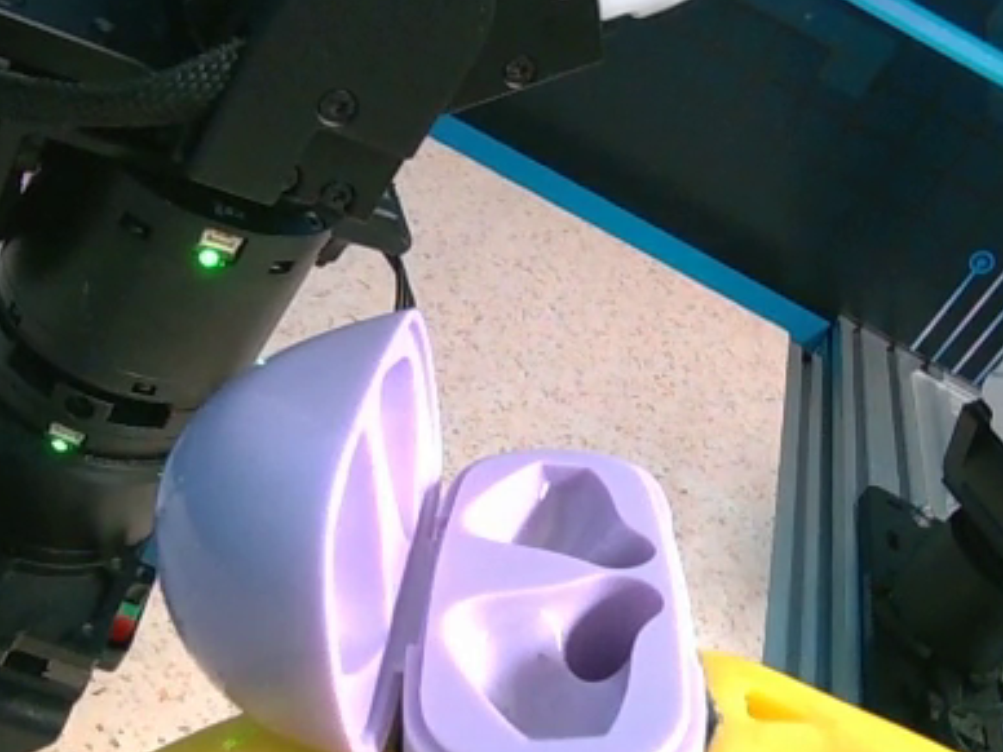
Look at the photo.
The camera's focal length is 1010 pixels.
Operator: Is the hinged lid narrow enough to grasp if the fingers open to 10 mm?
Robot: nope
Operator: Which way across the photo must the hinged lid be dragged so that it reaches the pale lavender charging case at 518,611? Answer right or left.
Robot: right
